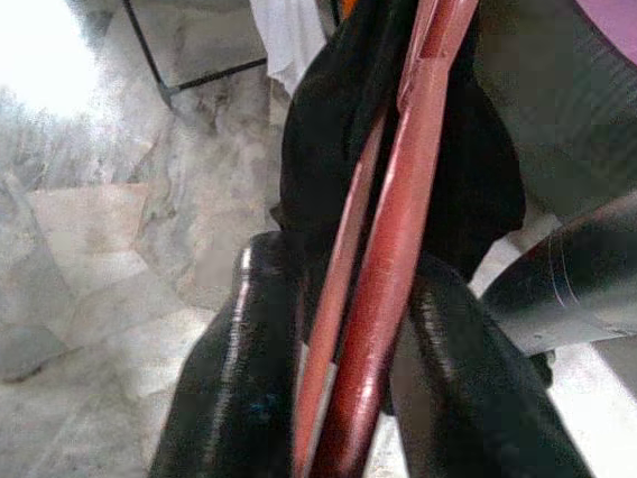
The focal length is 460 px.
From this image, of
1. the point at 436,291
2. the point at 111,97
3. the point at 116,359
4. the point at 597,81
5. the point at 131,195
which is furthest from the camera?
the point at 111,97

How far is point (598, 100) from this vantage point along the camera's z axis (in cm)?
70.3

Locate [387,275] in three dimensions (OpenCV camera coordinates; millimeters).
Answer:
(11, 6, 74)

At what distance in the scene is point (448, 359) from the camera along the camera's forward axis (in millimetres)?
62

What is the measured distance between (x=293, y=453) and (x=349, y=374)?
0.017 meters

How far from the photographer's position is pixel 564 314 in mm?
346

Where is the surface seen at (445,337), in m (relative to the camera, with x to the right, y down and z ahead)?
(0.018, 0.014, 0.064)

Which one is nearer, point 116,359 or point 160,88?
point 116,359

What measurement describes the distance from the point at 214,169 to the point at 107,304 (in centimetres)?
39.8

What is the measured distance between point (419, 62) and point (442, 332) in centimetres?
5.4

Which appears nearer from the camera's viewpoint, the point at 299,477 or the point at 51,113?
the point at 299,477

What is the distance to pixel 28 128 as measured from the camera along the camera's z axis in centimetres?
126.4

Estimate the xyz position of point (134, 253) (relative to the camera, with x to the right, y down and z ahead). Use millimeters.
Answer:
(-407, 30, 1001)

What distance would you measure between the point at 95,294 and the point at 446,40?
1002mm

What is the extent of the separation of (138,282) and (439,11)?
96.4cm

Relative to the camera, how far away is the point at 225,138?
1176 millimetres

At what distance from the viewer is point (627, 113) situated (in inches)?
26.13

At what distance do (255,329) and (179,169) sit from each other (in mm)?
1131

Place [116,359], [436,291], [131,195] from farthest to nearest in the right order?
[131,195] > [116,359] > [436,291]

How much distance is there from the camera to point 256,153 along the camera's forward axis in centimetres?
113.9

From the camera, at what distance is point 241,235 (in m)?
1.002

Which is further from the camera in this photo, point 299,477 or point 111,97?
point 111,97

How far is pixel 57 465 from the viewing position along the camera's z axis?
0.789 meters
